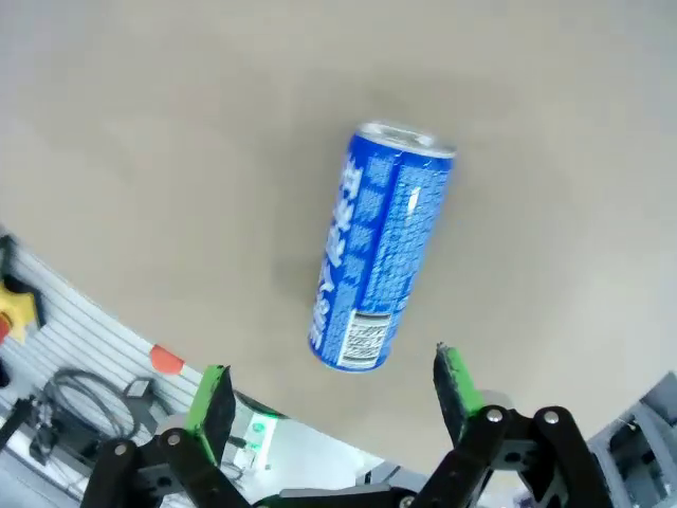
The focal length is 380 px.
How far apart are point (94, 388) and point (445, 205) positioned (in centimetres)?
63.8

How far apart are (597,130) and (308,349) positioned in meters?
0.251

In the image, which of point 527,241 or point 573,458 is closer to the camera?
point 573,458

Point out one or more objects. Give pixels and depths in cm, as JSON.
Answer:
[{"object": "can", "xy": [381, 249], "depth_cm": 17.9}]

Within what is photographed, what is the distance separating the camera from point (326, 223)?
0.231 meters

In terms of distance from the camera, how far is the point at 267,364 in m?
0.290

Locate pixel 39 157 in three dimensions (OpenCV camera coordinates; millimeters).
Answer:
(-225, -78, 217)

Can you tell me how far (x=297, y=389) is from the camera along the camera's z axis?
0.986ft

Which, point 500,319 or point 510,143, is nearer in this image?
point 510,143

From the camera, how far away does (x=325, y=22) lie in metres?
0.175

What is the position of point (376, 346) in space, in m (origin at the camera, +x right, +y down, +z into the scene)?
(0.021, 0.048, 0.210)

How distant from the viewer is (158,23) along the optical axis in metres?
0.176

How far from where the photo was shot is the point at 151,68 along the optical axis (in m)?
0.189

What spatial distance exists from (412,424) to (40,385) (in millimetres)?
715

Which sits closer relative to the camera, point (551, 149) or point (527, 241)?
point (551, 149)

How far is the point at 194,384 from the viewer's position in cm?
50.8

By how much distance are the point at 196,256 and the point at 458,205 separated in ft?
0.570

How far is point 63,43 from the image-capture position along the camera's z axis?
17.8cm
